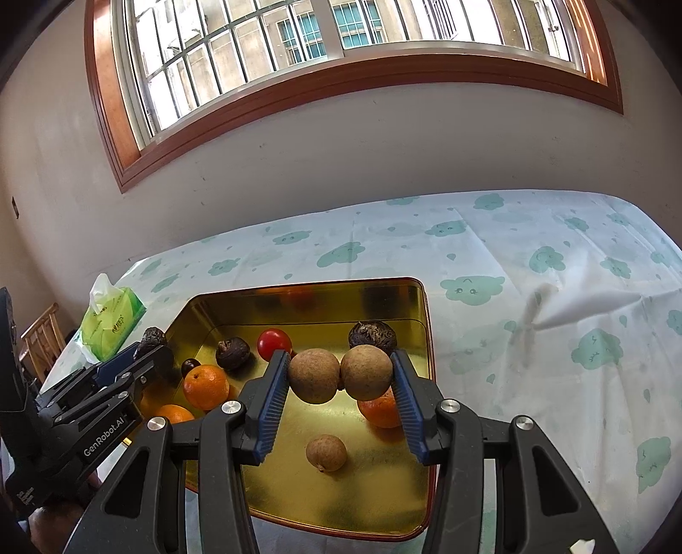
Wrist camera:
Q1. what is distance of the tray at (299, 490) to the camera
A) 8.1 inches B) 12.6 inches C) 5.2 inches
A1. C

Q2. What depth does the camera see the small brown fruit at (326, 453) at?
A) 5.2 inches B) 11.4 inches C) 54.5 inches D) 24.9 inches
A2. A

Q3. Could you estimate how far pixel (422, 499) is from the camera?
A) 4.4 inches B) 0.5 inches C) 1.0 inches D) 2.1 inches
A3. A

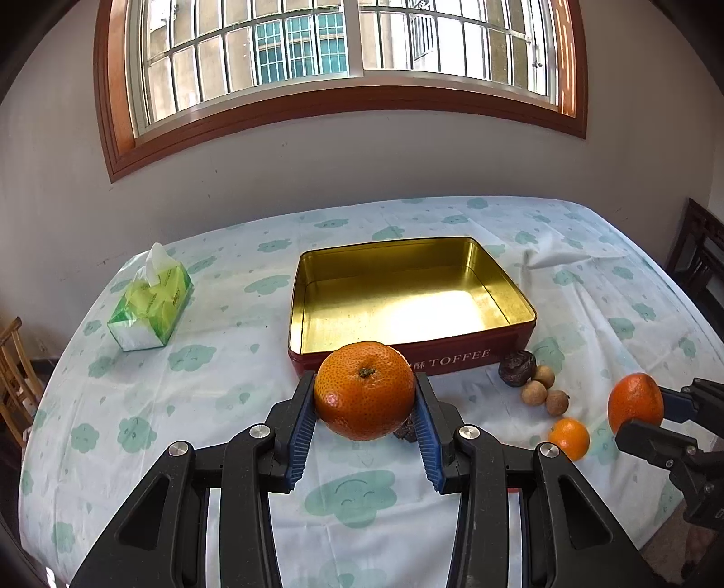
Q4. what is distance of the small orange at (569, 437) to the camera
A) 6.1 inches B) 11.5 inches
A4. A

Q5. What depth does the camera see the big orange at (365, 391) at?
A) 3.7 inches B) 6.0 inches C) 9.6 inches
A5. A

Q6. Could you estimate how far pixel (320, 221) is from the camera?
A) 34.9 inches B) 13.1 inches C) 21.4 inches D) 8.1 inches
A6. C

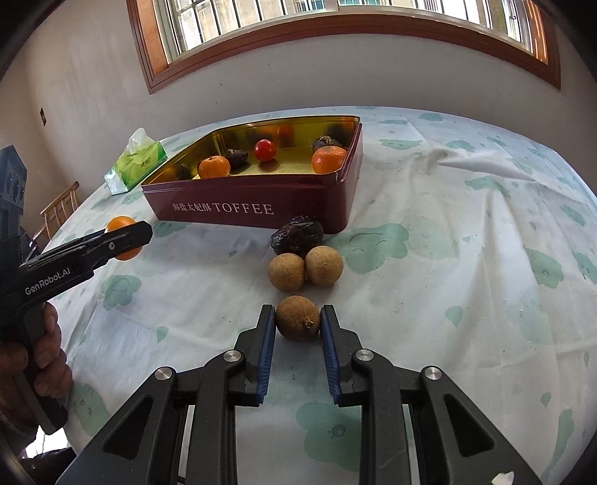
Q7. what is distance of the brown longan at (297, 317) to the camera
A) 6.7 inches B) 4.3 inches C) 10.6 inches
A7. B

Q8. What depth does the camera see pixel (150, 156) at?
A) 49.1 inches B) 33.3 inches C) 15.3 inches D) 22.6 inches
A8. C

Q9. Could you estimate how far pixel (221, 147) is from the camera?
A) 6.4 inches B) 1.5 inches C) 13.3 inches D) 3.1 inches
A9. C

